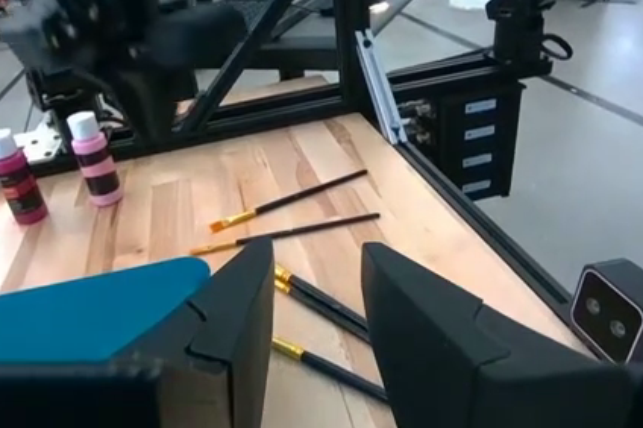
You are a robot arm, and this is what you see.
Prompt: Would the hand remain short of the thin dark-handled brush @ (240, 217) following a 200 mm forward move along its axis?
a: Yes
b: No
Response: a

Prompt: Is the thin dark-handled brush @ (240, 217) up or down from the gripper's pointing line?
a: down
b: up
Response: a

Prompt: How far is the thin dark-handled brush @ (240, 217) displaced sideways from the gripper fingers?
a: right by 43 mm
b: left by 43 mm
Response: b

